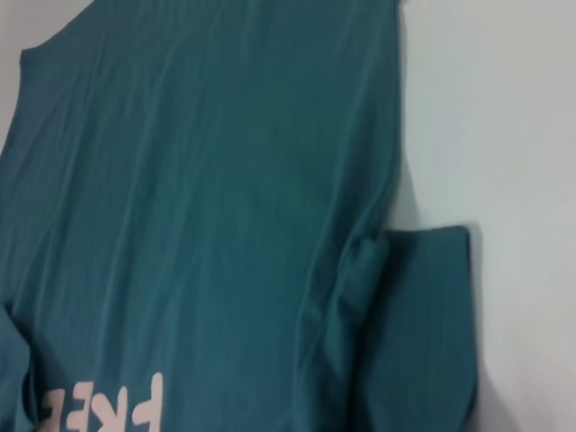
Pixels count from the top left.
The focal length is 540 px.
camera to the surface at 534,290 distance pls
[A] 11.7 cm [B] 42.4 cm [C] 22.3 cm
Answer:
[C]
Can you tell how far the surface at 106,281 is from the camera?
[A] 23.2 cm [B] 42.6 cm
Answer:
[B]
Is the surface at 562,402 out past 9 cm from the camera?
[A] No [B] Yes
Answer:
[B]
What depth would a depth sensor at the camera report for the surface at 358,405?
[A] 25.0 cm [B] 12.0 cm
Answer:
[A]
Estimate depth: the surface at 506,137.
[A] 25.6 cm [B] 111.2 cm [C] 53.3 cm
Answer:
[A]
